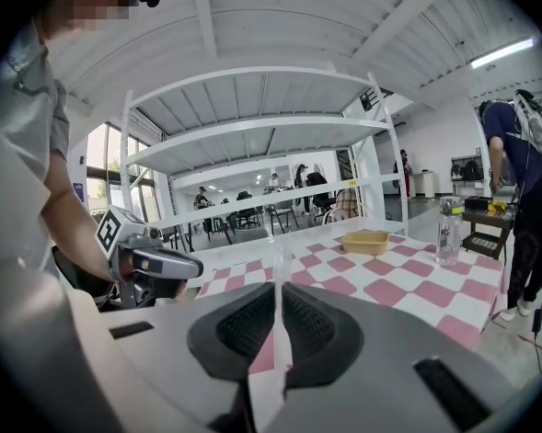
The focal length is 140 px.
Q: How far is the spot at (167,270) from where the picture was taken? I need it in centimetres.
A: 16.2 centimetres
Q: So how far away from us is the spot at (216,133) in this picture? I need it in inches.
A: 25.6 inches
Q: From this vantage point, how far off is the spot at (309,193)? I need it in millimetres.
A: 754 millimetres
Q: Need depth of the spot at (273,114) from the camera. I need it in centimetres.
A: 122.9 centimetres
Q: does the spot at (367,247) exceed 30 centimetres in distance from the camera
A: yes
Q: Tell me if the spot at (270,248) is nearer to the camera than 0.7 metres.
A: no
